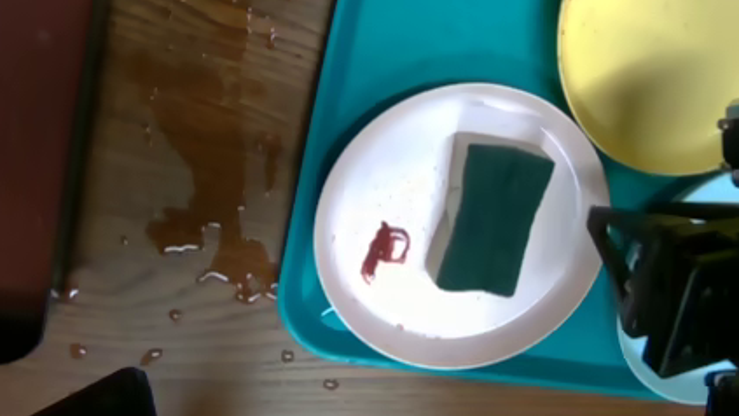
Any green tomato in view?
No
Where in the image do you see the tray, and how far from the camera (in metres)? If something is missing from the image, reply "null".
(411, 32), 0.32 m
